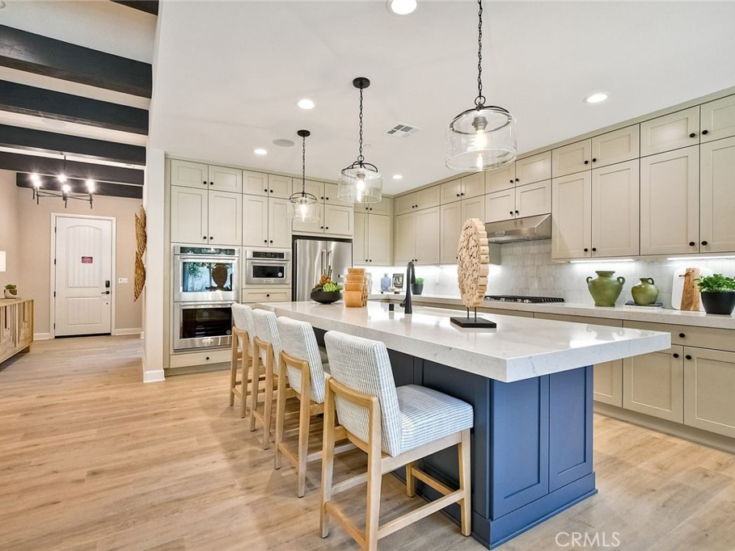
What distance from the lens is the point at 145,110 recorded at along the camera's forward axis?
3852 millimetres

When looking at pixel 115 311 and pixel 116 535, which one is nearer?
pixel 116 535

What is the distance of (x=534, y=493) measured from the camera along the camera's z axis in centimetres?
170

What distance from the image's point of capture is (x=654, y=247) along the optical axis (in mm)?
3043

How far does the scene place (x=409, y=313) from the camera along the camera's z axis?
2436 millimetres

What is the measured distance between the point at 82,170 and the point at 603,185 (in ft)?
22.4

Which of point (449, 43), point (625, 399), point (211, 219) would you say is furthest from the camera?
point (211, 219)

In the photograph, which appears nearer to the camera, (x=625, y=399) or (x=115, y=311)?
(x=625, y=399)

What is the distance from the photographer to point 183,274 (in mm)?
4346

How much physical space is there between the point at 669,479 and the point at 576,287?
2066mm

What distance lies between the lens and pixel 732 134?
2661mm

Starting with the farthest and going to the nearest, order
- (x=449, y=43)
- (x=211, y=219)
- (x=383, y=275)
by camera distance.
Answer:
1. (x=383, y=275)
2. (x=211, y=219)
3. (x=449, y=43)

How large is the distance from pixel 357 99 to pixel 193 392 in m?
3.12

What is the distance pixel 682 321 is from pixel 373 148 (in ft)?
9.81

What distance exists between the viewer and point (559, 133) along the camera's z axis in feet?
11.5

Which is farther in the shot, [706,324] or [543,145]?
[543,145]

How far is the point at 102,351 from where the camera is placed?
5.76 metres

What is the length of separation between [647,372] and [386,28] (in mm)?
2987

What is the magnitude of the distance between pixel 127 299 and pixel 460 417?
782 cm

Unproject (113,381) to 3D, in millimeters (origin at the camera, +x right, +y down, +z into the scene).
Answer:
(-2775, 1162, 4081)

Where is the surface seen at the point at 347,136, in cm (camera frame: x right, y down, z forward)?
(-20, -134, 364)

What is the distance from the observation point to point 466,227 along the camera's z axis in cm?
197

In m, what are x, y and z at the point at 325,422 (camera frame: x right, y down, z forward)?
(-0.19, 0.65, 1.66)
